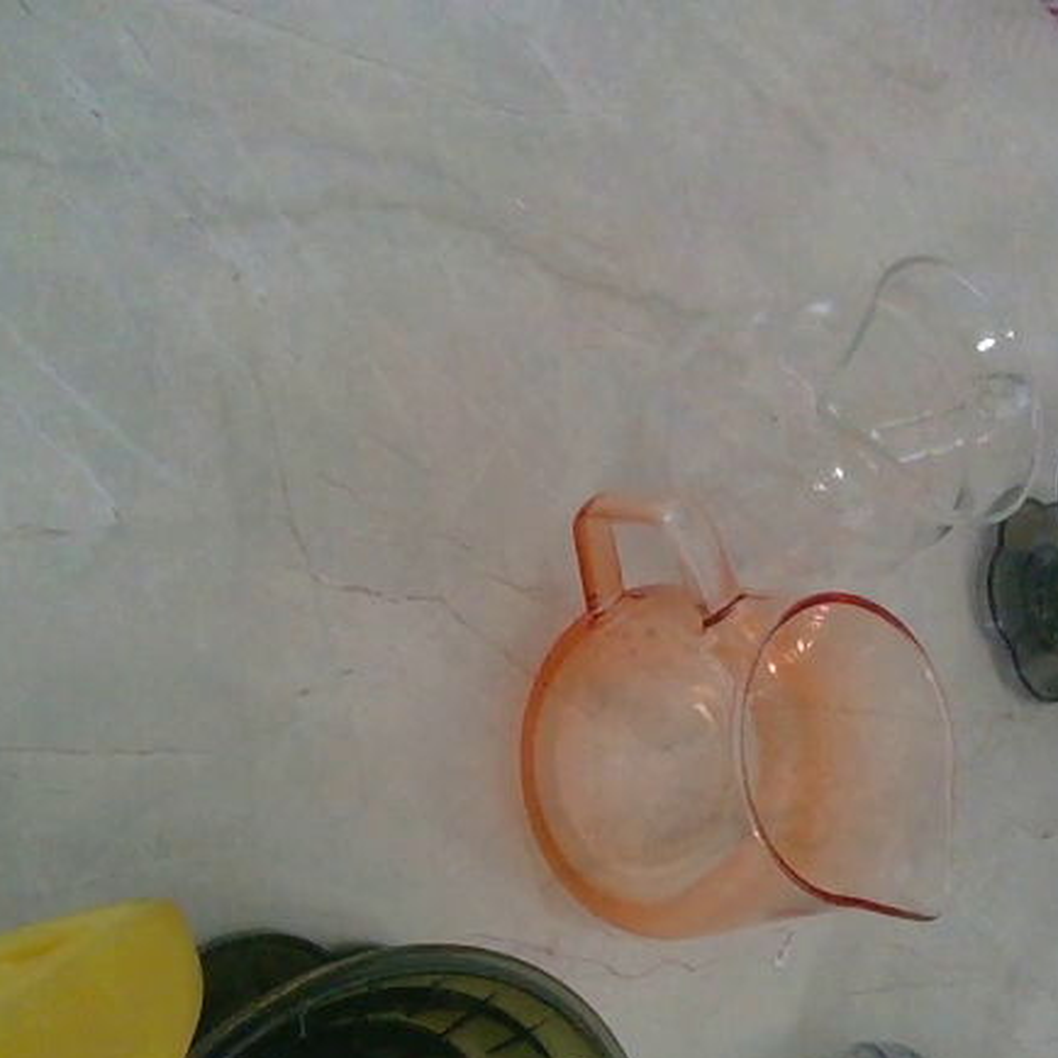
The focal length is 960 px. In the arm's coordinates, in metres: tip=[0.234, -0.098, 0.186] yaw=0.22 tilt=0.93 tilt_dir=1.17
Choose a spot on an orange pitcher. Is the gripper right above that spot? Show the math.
Orange pitcher: at (671, 822)
Where the gripper would land: (222, 888)
Gap right in the picture ≈ 0.127 m
Gap up in the picture ≈ 0.016 m
Picture right, in the arm's axes = (cos(yaw), sin(yaw)) = (cos(0.22), sin(0.22)) = (0.976, 0.218)
Picture up, in the arm's axes = (-sin(yaw), cos(yaw)) = (-0.218, 0.976)
Move = gap right * picture right + gap up * picture up = 0.127 * (0.976, 0.218) + 0.016 * (-0.218, 0.976) = (0.120, 0.043) m
Target = tip + move = (0.234, -0.098) + (0.120, 0.043) = (0.354, -0.055) m
Distance to move = sqrt(0.120^2 + 0.043^2) = 0.127 m
Lined up (within 0.02 m)? 0.127 >= 0.02, so no
